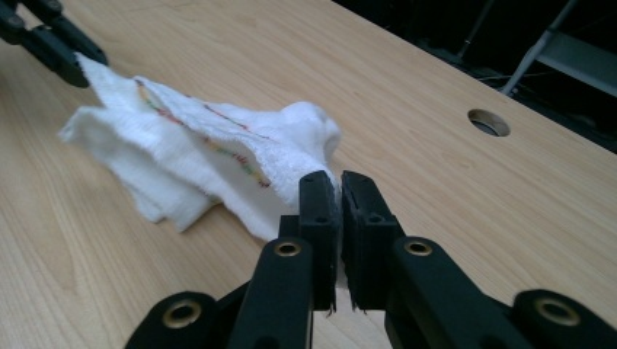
<question>What depth does the camera see the point at x=550, y=205 at? In m, please.</question>
<answer>0.285</answer>
<question>What distance is the point at x=587, y=124 from the camera at? In m, please.</question>
<answer>1.768</answer>
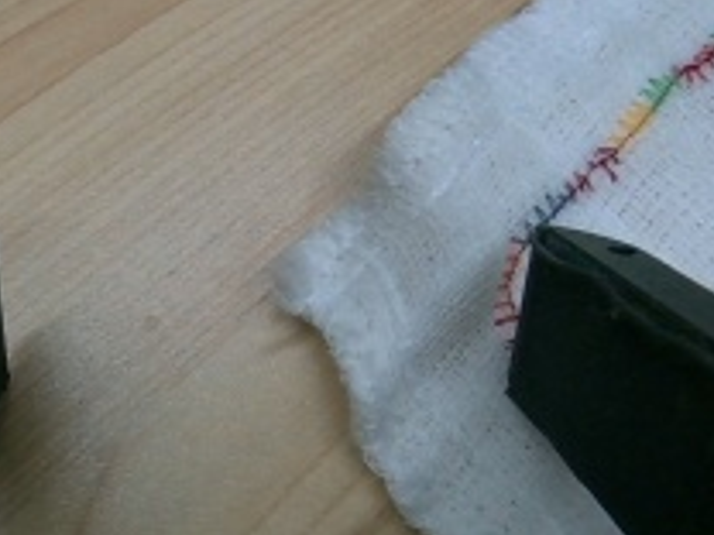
<question>What depth does the camera see the point at x=242, y=440 at? In m, please.</question>
<answer>0.099</answer>
<question>What distance is the point at x=513, y=5 from the camera at? In m, please.</question>
<answer>0.146</answer>
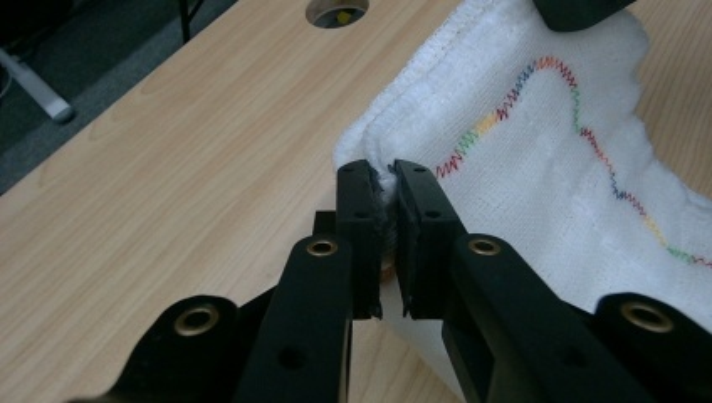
<question>What depth does the camera see the point at x=279, y=74 at? In m, please.</question>
<answer>0.254</answer>
<question>What distance is the point at x=590, y=104 from the camera at? In m, please.</question>
<answer>0.135</answer>
